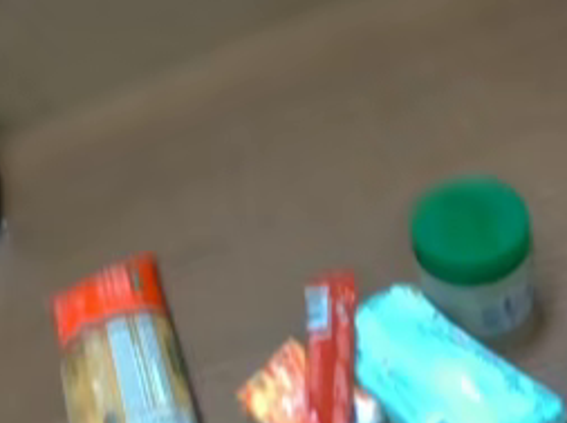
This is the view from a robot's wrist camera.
the green-lidded jar span across (cm) = 5.8
the green-lidded jar long side (cm) = 9.2
the packet at 476,415 distance from viewpoint (cm) = 39.6
